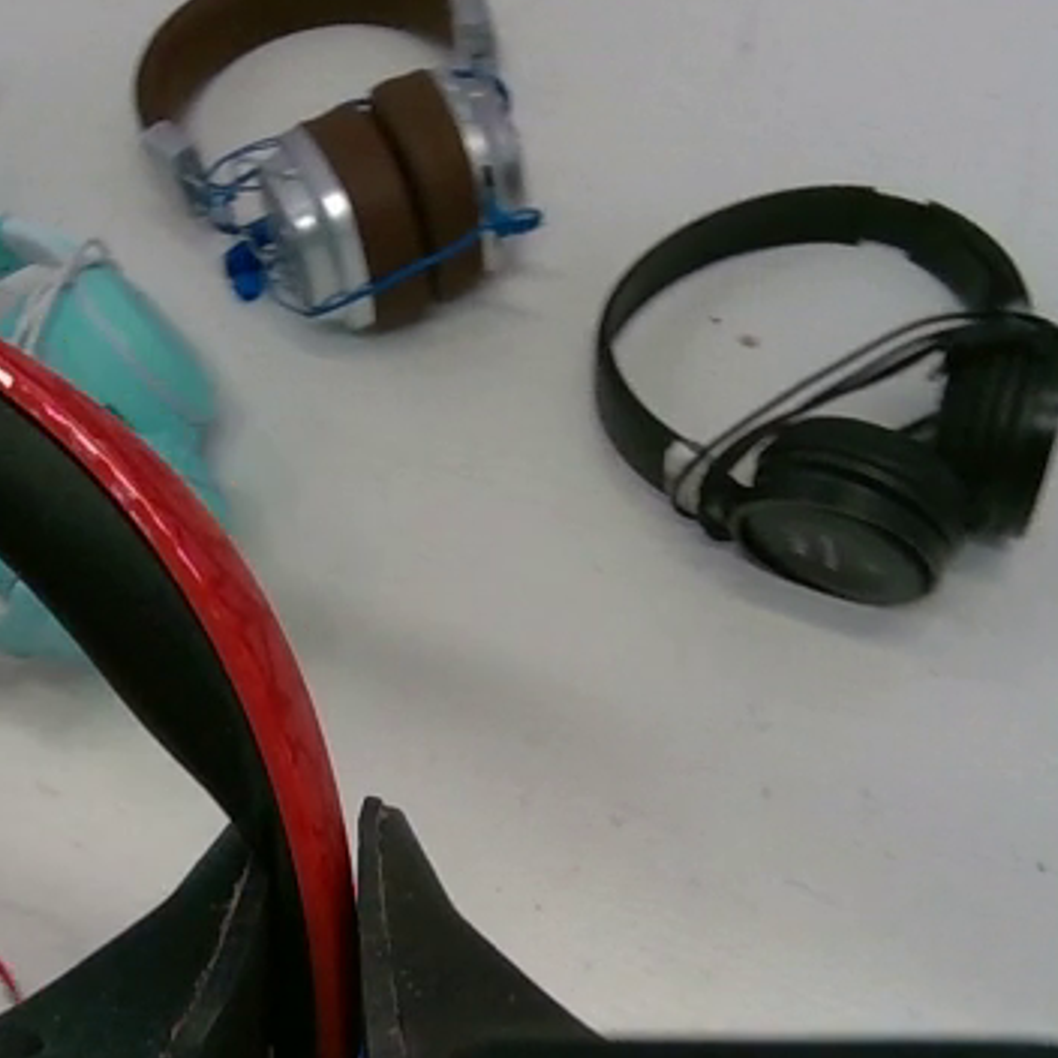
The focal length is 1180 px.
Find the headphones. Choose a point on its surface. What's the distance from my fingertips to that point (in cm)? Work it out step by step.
Where the fingertips would meet: pixel (326, 828), depth ≈ 14.9 cm
Headphones: pixel (386, 199), depth ≈ 42.1 cm
Forward = object depth − fingertip depth = 42.1 − 14.9 = 27.2 cm
Right of the fingertips ≈ 1.0 cm
Down from the fingertips ≈ -19.5 cm
Straight-line distance = √(forward² + right² + down²) = √(27.2² + 1.0² + (-19.5)²) = 33.5 cm
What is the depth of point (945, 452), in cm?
35.8
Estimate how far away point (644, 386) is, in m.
0.446
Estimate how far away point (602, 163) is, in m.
0.496
